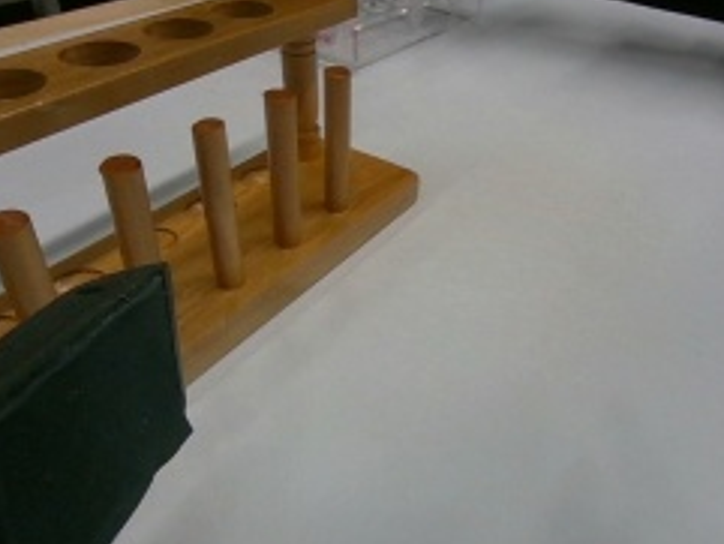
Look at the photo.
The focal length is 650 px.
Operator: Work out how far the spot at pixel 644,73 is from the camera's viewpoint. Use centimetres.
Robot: I'd estimate 43.1 cm.
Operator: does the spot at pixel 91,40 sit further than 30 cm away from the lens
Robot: nope
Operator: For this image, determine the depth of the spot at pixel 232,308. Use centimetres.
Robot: Roughly 22.0 cm from the viewpoint.
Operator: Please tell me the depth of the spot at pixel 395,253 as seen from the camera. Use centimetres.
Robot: Somewhere near 26.7 cm.
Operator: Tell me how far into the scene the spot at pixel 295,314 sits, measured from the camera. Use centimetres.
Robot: The spot at pixel 295,314 sits about 24.0 cm away.
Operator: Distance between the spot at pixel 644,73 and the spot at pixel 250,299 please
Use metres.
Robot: It's about 0.344 m.
